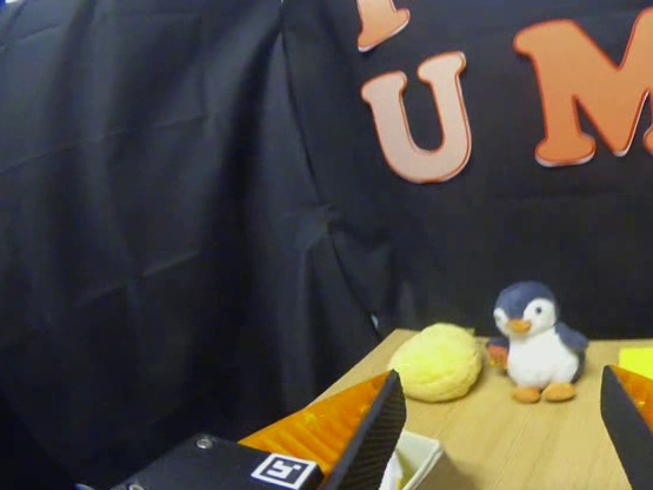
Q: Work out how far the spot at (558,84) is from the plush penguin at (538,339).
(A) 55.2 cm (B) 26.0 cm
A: (A)
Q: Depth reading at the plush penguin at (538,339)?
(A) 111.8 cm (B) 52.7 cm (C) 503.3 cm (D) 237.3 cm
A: (B)
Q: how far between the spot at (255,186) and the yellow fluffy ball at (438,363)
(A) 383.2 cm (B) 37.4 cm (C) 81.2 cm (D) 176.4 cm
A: (C)
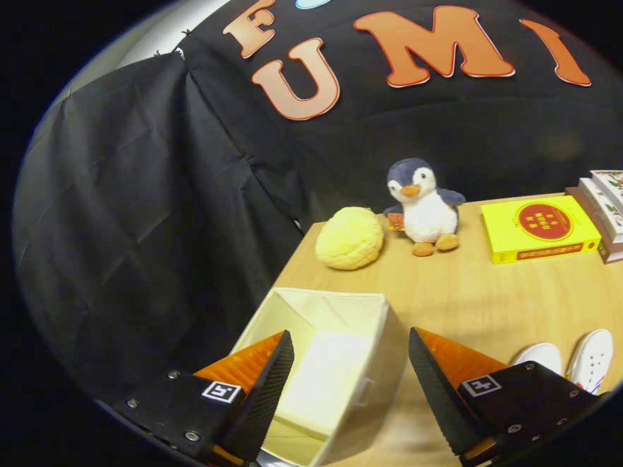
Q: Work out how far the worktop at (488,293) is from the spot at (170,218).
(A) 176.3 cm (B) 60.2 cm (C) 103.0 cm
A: (C)
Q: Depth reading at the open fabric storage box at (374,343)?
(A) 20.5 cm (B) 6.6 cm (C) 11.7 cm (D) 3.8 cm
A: (A)
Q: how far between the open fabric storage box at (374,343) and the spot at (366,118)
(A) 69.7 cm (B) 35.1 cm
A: (A)
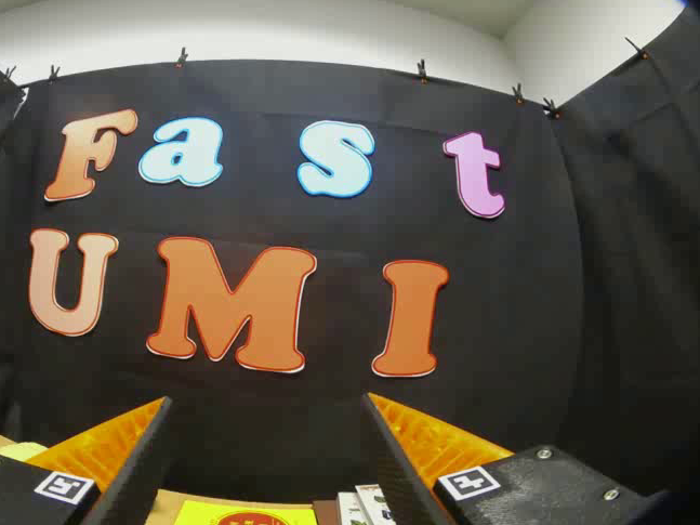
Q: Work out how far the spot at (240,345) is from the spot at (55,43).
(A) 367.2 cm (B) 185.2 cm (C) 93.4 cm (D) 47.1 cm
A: (B)
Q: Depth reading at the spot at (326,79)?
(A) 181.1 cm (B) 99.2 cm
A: (B)
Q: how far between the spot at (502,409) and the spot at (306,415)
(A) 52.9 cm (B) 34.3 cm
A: (A)
